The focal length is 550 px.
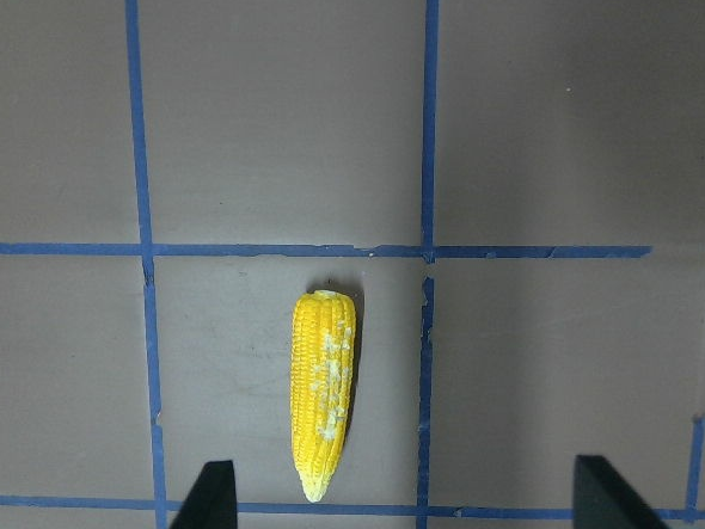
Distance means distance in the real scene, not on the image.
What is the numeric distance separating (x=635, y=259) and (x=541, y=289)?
8.0cm

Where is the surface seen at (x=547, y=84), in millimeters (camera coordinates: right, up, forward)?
(155, 143, 437)

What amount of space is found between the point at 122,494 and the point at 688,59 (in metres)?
0.61

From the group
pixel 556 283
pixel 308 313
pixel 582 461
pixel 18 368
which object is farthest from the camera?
pixel 18 368

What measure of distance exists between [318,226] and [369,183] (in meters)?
0.06

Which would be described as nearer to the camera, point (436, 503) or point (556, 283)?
point (556, 283)

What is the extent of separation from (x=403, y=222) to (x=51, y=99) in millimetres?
305

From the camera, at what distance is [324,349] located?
0.43 metres

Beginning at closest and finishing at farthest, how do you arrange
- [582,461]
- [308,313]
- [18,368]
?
[582,461] → [308,313] → [18,368]

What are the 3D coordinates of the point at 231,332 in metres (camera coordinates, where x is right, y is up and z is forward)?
(-0.105, -0.059, 0.481)

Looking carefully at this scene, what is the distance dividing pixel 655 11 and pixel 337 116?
0.851ft

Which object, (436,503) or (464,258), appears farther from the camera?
(436,503)

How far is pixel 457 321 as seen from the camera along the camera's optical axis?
1.547ft

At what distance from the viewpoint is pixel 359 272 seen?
0.47 m

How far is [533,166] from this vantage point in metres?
0.45

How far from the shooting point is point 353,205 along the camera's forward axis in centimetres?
45.9

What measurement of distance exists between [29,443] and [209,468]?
18.19 inches

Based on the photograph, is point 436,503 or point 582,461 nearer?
point 582,461

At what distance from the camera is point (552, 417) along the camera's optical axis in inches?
18.95

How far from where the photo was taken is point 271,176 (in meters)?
0.46

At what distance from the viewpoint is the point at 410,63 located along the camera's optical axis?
43.9cm

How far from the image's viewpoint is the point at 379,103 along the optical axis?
17.53 inches

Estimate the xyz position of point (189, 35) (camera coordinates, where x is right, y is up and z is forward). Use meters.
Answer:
(-0.130, 0.183, 0.443)
